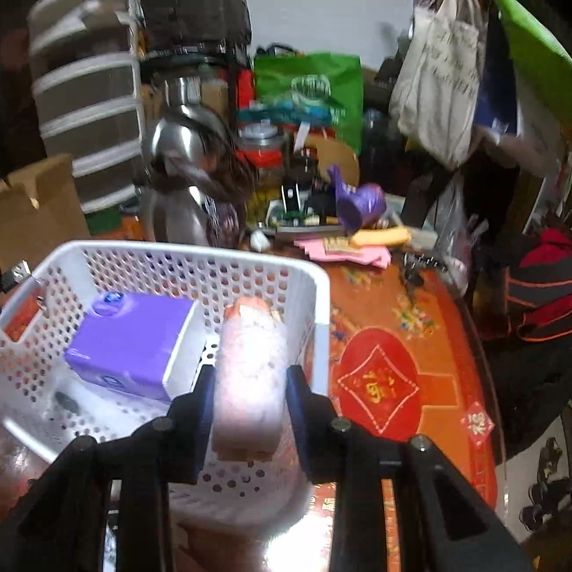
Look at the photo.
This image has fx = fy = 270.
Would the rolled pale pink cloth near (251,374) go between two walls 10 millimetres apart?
no

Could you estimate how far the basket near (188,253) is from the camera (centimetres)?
Its depth is about 24.9 centimetres.

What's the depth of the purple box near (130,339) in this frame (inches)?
It's 8.8 inches away.

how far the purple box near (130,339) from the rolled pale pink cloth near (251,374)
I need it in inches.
Around 6.2 inches.

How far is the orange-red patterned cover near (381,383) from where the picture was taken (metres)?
Roughly 0.276 metres.

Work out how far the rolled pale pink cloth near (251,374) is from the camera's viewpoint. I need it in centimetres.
Around 10.8 centimetres.

